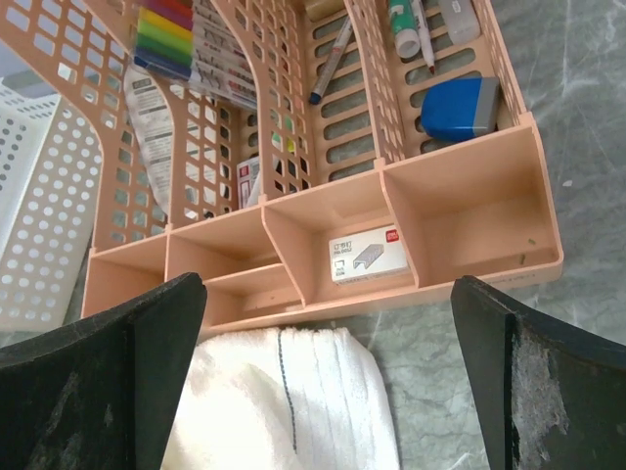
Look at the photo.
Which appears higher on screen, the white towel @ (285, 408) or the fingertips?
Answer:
The fingertips.
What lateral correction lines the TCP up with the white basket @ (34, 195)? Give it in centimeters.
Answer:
30.2 cm left.
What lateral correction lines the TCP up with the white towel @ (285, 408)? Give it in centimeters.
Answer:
3.3 cm left.
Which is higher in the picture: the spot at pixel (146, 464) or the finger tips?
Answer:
The finger tips.
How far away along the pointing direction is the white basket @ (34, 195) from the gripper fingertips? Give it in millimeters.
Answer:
~215 mm.
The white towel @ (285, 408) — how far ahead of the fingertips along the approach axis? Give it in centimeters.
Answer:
~1.0 cm.
